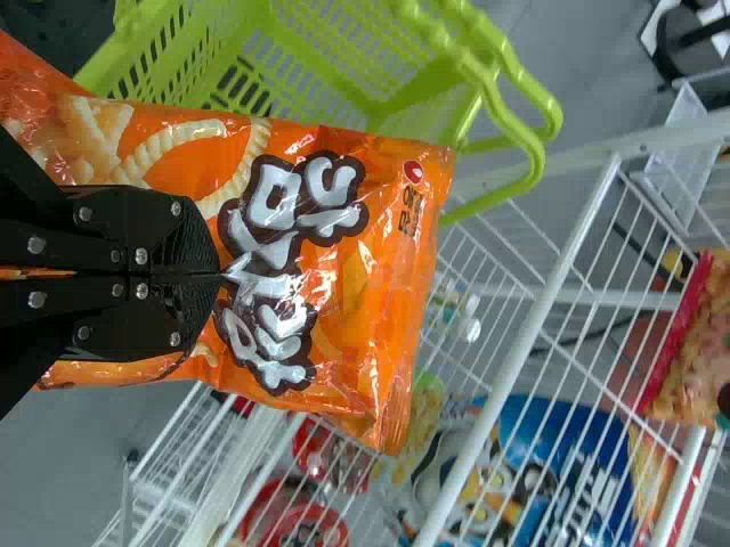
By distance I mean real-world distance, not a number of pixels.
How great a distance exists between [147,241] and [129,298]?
1.7 centimetres

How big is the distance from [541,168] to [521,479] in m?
0.337

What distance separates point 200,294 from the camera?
0.154m

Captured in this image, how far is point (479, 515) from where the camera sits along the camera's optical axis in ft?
1.527

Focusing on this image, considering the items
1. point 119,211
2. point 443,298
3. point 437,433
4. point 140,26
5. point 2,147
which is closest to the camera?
point 2,147

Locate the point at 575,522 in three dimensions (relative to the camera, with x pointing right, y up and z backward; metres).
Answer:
(0.193, -0.238, -0.418)

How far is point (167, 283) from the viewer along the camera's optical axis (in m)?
0.139

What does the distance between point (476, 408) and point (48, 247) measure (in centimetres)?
53.6

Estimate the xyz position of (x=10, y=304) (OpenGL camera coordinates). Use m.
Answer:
(-0.075, -0.007, -0.092)

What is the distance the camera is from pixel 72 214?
10.8cm

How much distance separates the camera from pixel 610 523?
1.345 ft

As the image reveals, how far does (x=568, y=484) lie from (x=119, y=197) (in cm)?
46.9

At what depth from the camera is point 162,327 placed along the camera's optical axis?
0.451 feet

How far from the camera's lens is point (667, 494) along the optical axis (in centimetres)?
41.9

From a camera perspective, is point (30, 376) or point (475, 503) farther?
point (475, 503)

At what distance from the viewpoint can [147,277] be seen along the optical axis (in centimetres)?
13.0

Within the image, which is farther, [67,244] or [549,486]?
[549,486]

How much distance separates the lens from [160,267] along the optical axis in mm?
136

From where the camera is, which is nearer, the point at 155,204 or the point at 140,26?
the point at 155,204

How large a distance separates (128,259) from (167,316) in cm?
2.5

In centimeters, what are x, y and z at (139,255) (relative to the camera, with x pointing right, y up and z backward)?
(-6.5, 0.4, -12.7)

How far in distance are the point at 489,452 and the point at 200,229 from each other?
43.9 centimetres

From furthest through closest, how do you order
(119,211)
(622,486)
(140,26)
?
(622,486) > (140,26) > (119,211)
